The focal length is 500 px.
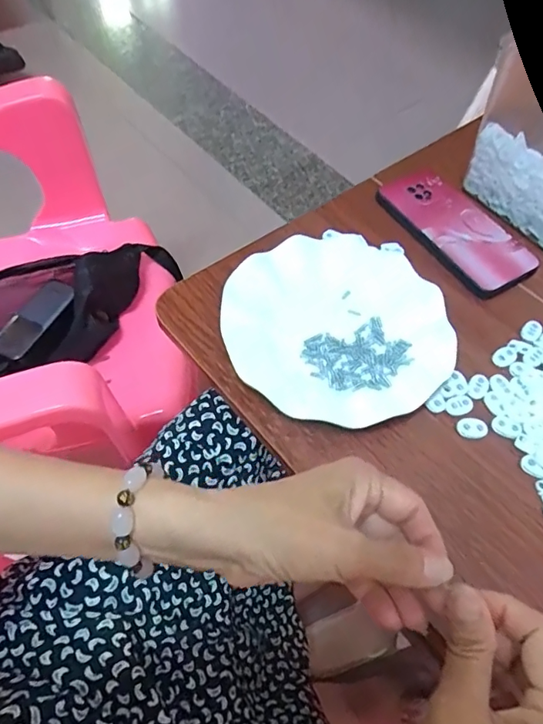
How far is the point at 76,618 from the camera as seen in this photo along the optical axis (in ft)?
1.282

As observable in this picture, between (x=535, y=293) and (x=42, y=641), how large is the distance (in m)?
0.522

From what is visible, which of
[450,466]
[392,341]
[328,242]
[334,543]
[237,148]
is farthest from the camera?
[237,148]

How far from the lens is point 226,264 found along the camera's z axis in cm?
45.5

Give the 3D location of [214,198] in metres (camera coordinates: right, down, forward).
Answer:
(-0.152, -0.436, 1.335)

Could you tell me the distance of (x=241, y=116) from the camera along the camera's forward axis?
151.8 centimetres

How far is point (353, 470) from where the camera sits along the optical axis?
26.9 cm

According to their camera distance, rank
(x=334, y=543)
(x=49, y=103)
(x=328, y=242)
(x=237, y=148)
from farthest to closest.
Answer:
1. (x=237, y=148)
2. (x=49, y=103)
3. (x=328, y=242)
4. (x=334, y=543)

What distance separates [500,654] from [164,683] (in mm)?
289

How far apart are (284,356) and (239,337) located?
3.9 centimetres

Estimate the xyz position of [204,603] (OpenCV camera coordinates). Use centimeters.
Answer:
(-6.3, 22.8, 46.7)

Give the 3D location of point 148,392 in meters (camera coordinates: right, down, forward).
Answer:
(-0.169, 0.042, 0.682)

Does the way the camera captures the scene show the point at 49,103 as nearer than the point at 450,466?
No

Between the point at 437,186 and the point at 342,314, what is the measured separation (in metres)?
0.207

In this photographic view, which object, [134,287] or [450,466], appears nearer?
[450,466]

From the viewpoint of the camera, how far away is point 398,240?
497 millimetres

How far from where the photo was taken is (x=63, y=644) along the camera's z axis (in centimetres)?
38.4

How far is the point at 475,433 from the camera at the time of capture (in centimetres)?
38.0

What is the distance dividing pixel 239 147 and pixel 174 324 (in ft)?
3.851

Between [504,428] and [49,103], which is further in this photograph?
[49,103]

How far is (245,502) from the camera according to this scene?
24.2cm

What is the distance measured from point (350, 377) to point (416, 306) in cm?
9.1

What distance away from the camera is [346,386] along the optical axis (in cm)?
39.8
